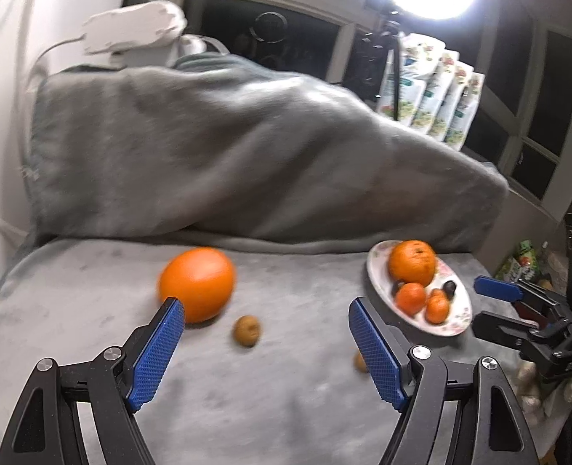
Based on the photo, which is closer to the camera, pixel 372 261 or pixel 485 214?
pixel 372 261

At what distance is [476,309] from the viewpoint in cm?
34.0

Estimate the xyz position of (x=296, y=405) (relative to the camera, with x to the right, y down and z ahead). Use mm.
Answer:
(12, 144, 181)

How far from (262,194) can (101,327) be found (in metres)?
0.224

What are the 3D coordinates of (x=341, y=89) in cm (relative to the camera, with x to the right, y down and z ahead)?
(7.3, -17.7, 28.4)

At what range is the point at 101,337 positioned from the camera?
171 mm

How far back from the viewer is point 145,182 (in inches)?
9.41

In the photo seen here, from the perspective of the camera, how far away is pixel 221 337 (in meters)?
0.217

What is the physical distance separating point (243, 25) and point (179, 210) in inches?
36.16

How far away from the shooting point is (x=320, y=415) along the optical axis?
177 mm

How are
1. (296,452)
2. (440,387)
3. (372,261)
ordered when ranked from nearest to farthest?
(440,387), (296,452), (372,261)

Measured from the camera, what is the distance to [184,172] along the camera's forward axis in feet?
0.803

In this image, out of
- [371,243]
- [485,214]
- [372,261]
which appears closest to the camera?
[372,261]

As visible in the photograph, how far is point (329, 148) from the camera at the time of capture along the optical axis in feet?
0.935

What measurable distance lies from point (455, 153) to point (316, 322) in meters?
0.339

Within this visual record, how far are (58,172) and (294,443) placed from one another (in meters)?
0.337

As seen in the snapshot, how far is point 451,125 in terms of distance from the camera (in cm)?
51.0

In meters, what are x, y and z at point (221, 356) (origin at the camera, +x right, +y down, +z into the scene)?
(-0.055, 0.108, 0.202)

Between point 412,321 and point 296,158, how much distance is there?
0.719 feet

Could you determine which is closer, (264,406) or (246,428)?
(246,428)

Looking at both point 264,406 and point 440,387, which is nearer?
point 440,387

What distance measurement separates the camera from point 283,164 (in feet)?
0.891

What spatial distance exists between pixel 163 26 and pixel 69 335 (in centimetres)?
30.0
